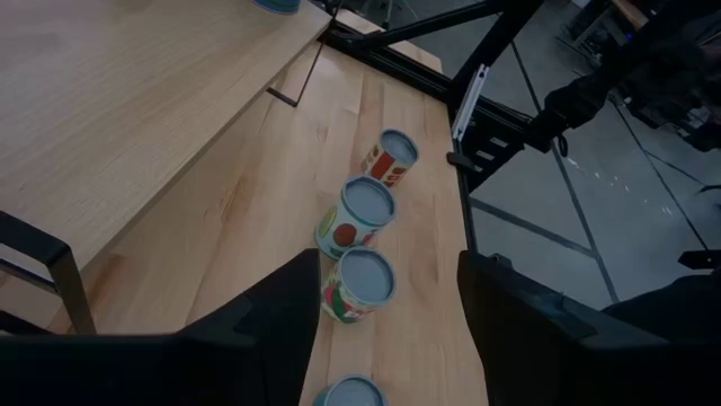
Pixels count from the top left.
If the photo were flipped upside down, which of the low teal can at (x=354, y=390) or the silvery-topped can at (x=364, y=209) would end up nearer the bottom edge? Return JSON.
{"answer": "the silvery-topped can"}
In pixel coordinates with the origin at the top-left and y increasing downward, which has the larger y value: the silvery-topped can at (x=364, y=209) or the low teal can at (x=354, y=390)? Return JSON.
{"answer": "the low teal can"}
